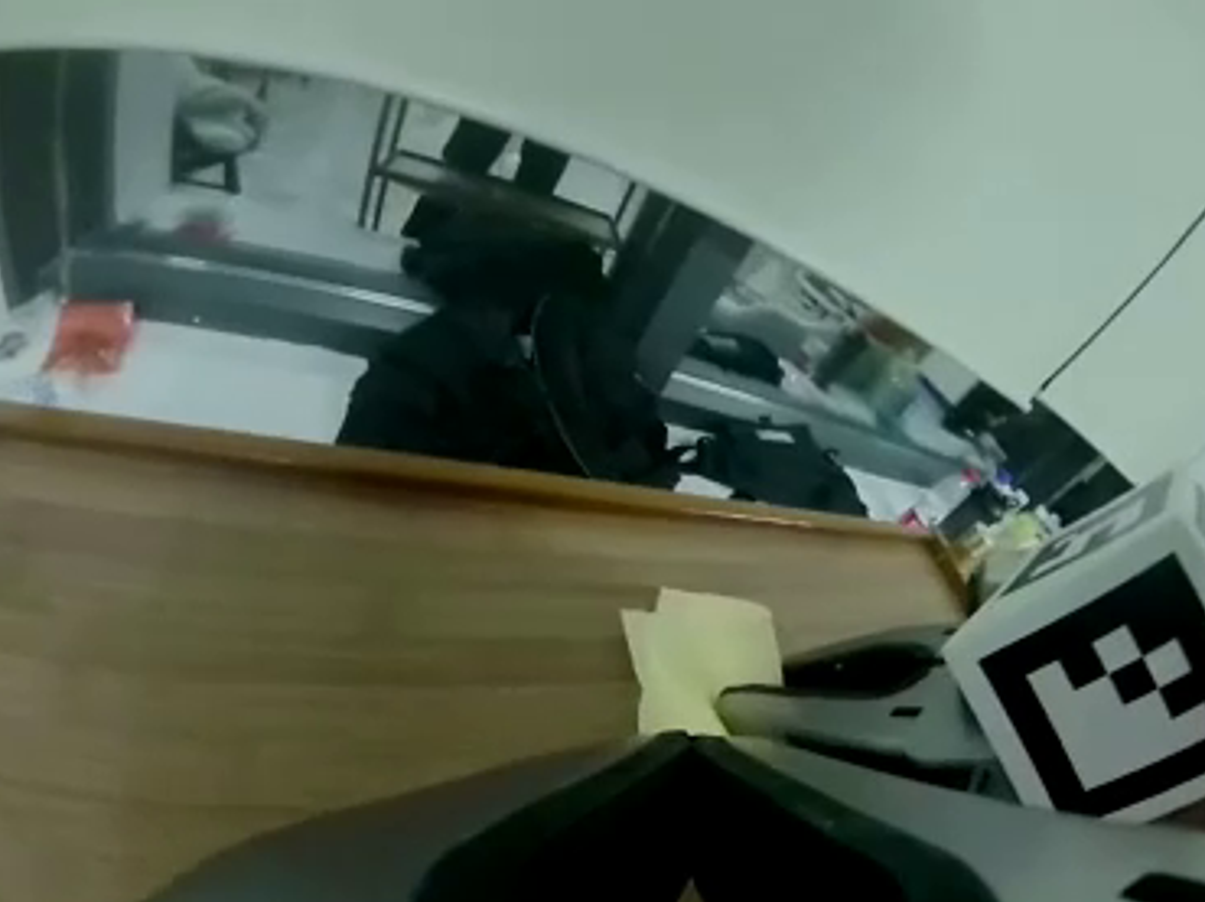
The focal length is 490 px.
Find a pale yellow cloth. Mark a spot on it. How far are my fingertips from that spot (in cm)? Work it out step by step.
Where the fingertips would meet: at (710, 726), depth ~ 11.0 cm
Pale yellow cloth: at (701, 643), depth ~ 21.9 cm
Ahead = object depth - fingertip depth = 21.9 - 11.0 = 10.9 cm
Right of the fingertips ~ 0.3 cm
Down from the fingertips ~ 1.2 cm
Straight-line distance = sqrt(ahead**2 + right**2 + down**2) = sqrt(10.9**2 + 0.3**2 + 1.2**2) = 11.0 cm
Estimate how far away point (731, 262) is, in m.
0.59
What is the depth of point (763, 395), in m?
1.02
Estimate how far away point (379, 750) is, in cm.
14.1
